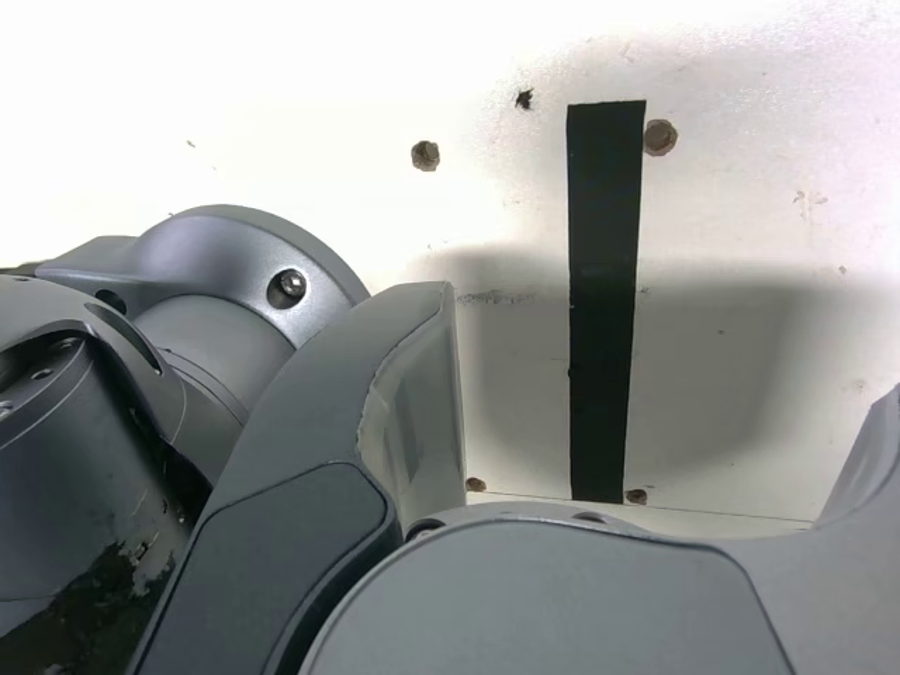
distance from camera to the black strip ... 172 millimeters
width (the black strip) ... 20 millimeters
